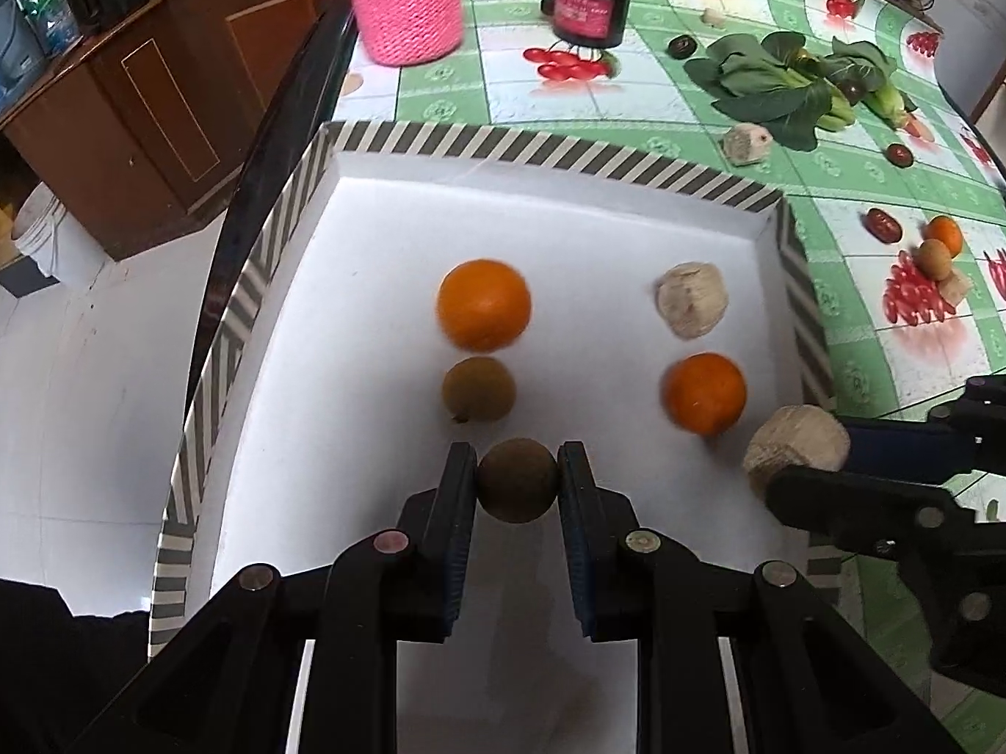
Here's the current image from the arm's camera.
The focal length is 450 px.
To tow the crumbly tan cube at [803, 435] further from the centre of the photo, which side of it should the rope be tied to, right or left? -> Right
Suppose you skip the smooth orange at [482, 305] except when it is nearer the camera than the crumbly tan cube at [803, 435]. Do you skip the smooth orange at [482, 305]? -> Yes
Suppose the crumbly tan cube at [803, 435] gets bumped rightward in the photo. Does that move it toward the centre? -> No
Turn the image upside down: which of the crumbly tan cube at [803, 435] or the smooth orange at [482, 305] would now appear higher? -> The crumbly tan cube
